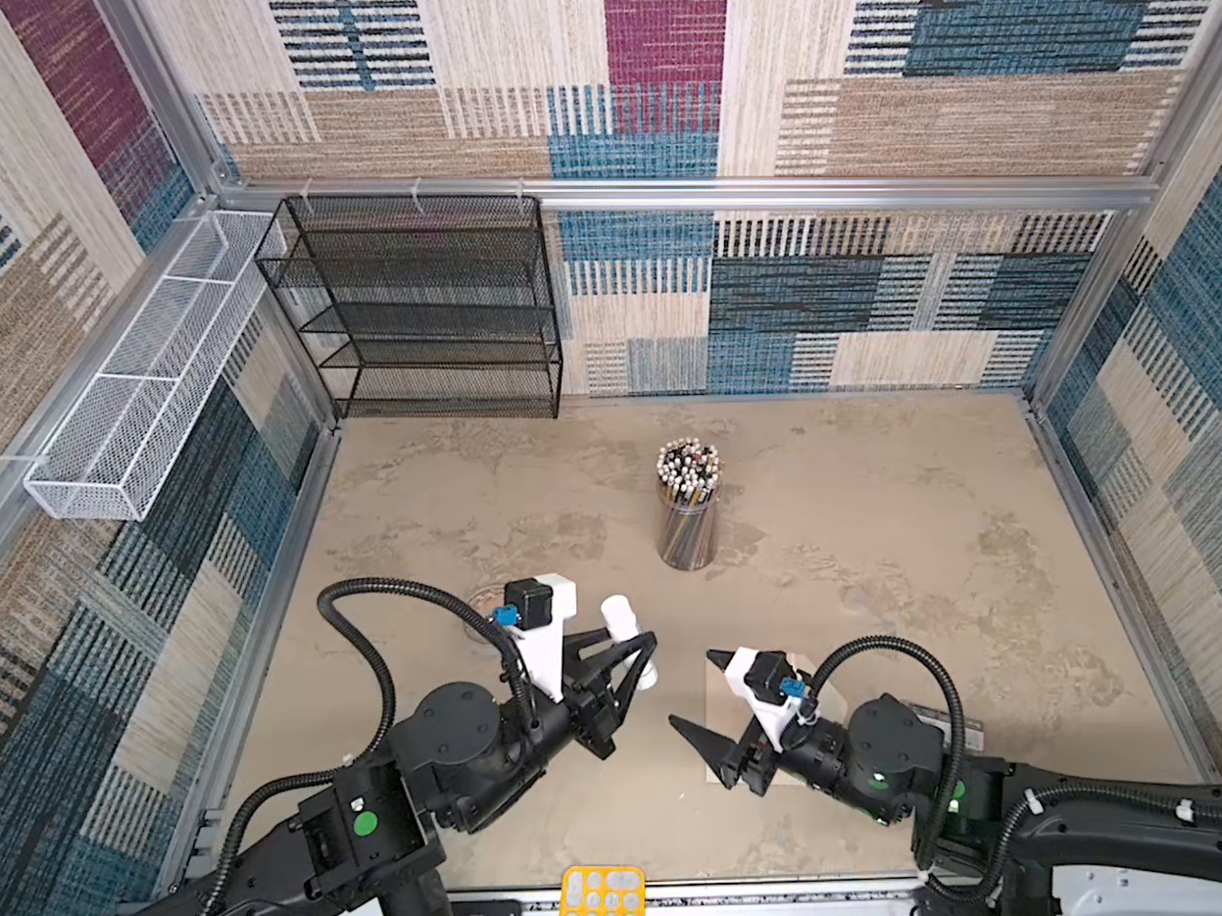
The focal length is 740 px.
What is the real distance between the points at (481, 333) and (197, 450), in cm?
42.2
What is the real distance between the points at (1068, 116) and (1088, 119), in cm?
2.9
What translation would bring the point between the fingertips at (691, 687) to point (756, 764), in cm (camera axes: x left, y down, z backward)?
-5.0, 3.9, 8.7
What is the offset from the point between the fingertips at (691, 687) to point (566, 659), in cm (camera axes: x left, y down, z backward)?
10.5, -5.3, 10.6
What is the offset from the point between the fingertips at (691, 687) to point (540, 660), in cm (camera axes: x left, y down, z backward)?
12.1, -6.2, 14.4
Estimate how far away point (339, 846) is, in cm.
49.8
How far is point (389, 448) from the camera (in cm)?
118.4
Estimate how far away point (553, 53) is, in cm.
83.6
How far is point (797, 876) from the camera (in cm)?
80.4
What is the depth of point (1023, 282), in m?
1.099
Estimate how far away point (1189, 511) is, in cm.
93.1
